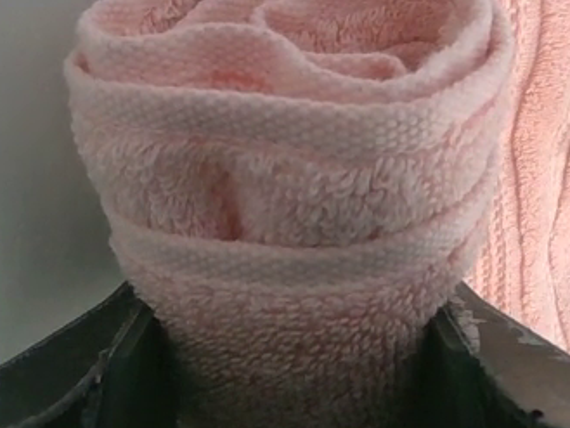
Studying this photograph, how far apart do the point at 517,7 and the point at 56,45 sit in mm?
95

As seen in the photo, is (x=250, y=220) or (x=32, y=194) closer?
(x=250, y=220)

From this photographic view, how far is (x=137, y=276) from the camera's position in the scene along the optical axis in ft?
0.342

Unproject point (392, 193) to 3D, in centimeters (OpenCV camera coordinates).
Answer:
(1.4, -0.3, 9.4)

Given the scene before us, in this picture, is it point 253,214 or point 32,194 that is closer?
point 253,214

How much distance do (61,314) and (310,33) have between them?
0.069m

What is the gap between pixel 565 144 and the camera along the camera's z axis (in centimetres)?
19.1

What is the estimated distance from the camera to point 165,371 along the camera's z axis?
10.8cm

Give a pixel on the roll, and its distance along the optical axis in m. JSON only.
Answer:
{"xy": [304, 142], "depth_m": 0.090}

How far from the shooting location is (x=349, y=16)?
0.383ft

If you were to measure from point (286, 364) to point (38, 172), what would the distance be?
0.052 m

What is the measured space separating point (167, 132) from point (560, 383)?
0.178 ft

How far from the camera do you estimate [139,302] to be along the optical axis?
10.8 cm

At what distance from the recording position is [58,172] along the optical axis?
125 mm

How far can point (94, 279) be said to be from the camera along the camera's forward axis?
0.141 m

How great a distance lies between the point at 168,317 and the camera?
10.4cm

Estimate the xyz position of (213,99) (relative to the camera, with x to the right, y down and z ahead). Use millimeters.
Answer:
(-9, -14, 91)

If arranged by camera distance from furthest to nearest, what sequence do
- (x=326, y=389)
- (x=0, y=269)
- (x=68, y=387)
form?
(x=0, y=269) > (x=326, y=389) > (x=68, y=387)
